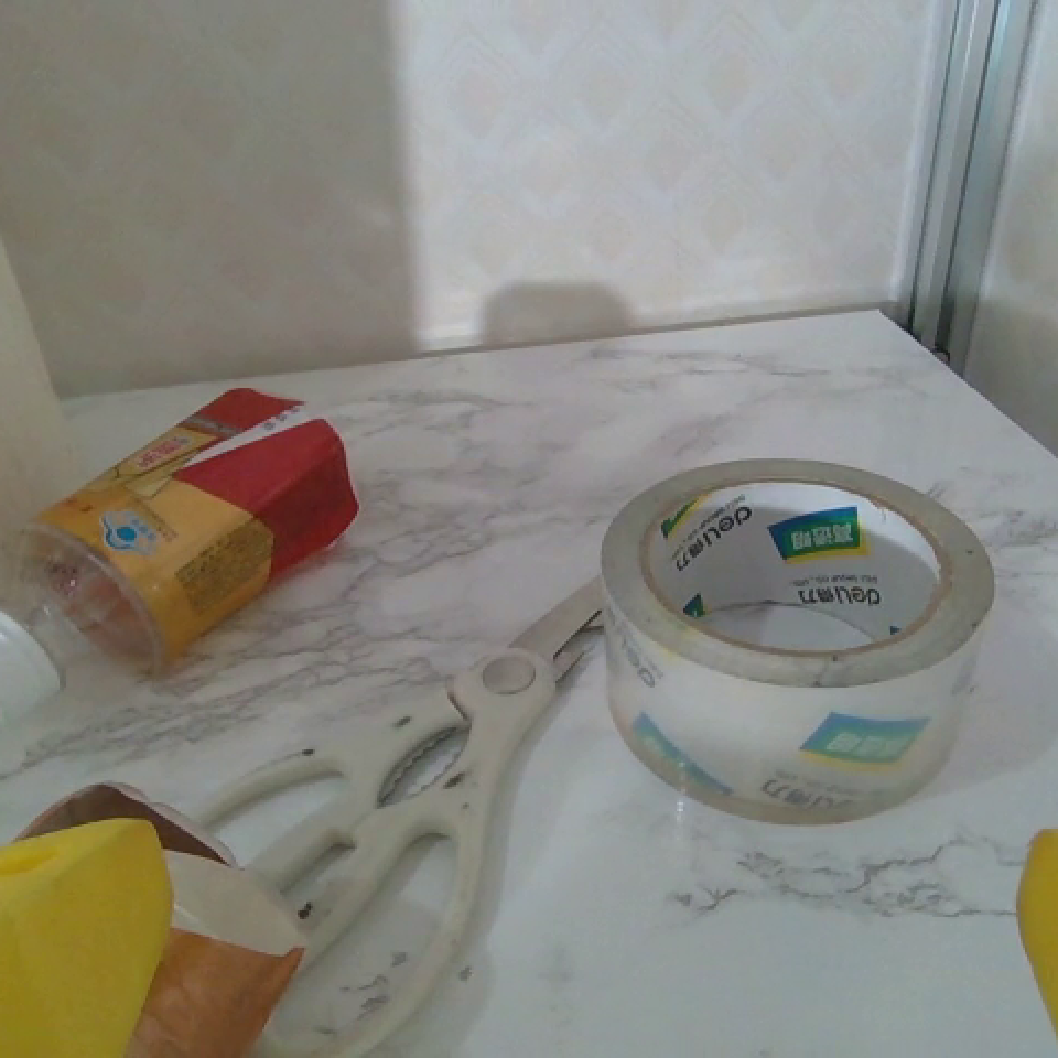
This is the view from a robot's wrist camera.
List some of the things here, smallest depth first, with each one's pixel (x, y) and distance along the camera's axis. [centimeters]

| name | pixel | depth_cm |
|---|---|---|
| brown paper cup | [232, 951] | 14.8 |
| clear tape roll | [851, 728] | 20.1 |
| white scissors | [497, 702] | 24.8 |

